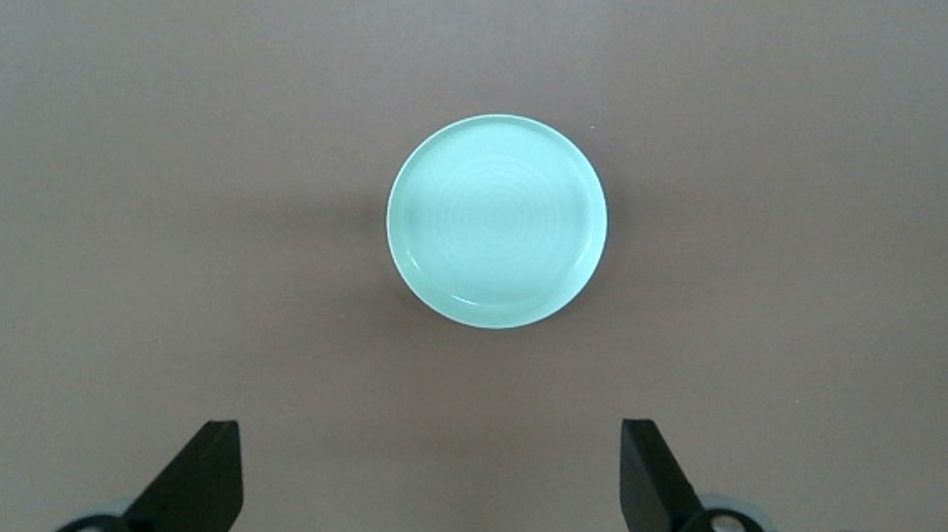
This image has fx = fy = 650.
> What side-to-side motion aligns the claw with the green plate at 496,223? Use a full sentence.
In the left-right direction, the green plate at 496,223 is displaced from the claw by 3.0 cm right.
> What is the remaining forward travel for the fingers to reach the green plate at 496,223? Use a full sentence.
Counting only the direction the gripper points, the green plate at 496,223 is ahead of the jaw tips by 39.3 cm.
